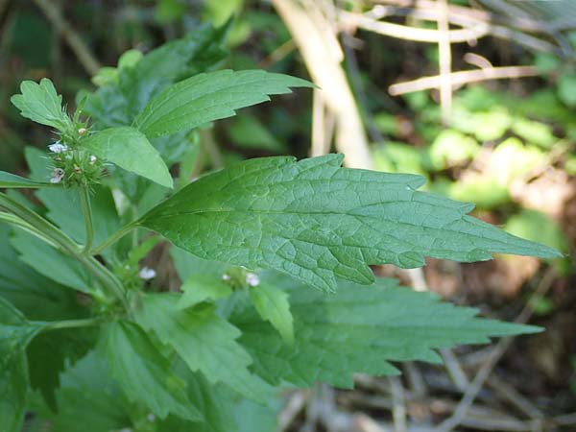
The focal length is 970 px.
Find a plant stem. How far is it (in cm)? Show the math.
Pixel: (86, 217)
Edge pixels: (84, 186), (89, 251)
Size in the image = √((89 − 84)² + (251 − 186)²) = 65 px
True size ≈ 1.3 cm
Distance = focal length × true size ÷ size in the image = 970 × 1.3 ÷ 65 = 19.4 cm
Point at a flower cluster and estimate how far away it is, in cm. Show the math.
Pixel: (74, 163)
Edge pixels: (48, 146), (98, 180)
Size in the image = √((98 − 48)² + (180 − 146)²) = 60 px
True size ≈ 1.2 cm
Distance = focal length × true size ÷ size in the image = 970 × 1.2 ÷ 60 = 19.4 cm
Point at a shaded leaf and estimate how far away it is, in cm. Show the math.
Pixel: (360, 331)
Edge pixels: (242, 340), (539, 328)
Size in the image = √((539 − 242)² + (340 − 328)²) = 297 px
True size ≈ 7.5 cm
Distance = focal length × true size ÷ size in the image = 970 × 7.5 ÷ 297 = 24.5 cm
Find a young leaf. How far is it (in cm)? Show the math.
Pixel: (324, 221)
Edge pixels: (145, 215), (557, 252)
Size in the image = √((557 − 145)² + (252 − 215)²) = 414 px
True size ≈ 7.9 cm
Distance = focal length × true size ÷ size in the image = 970 × 7.9 ÷ 414 = 18.5 cm
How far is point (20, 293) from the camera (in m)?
0.250
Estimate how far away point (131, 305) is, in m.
0.232
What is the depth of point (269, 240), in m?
0.184
